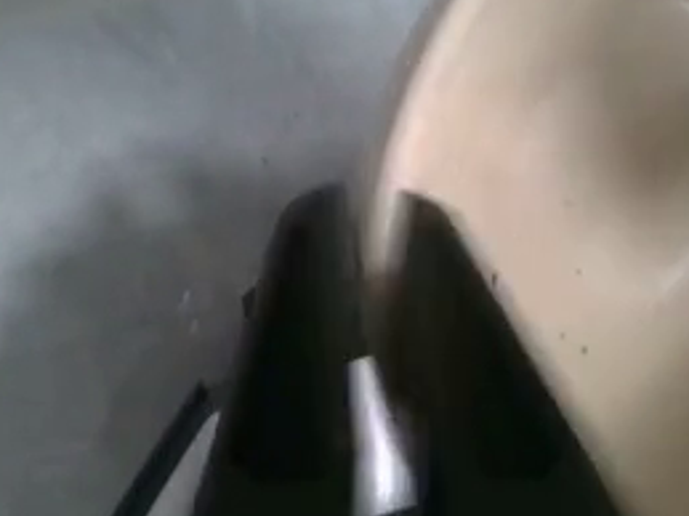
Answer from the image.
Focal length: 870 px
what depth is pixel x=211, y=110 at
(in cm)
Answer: About 68.6 cm
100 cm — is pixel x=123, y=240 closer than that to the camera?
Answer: Yes
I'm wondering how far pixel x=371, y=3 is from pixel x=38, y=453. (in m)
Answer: About 0.449 m
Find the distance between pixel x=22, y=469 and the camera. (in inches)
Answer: About 26.1 in
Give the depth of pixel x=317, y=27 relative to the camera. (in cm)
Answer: About 70.2 cm
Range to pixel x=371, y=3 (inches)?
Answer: About 28.0 in
